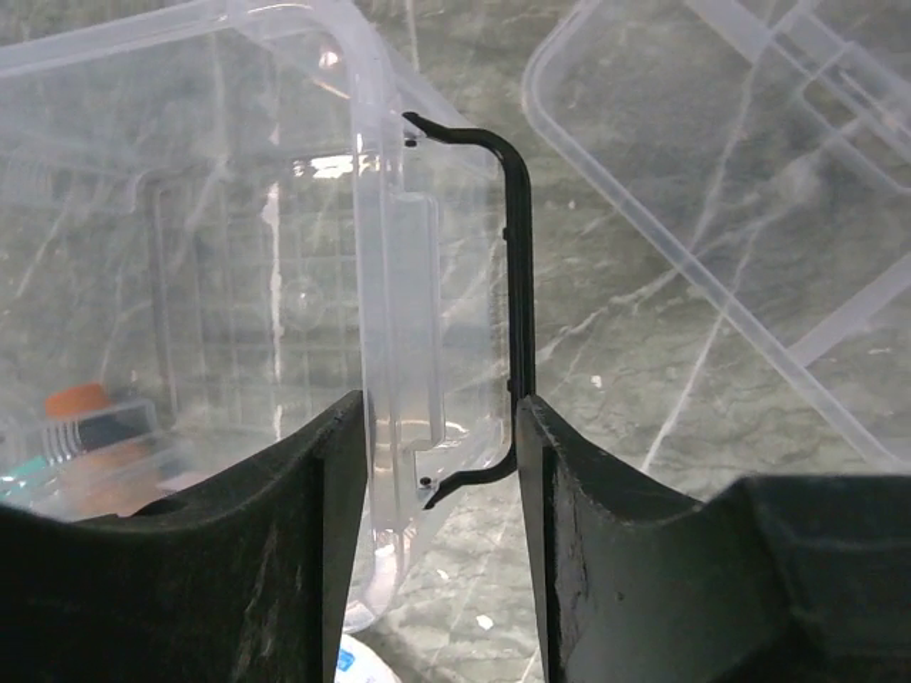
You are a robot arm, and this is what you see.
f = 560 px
1. Say whether the orange cap is less than 200 millimetres from the pincer tips.
no
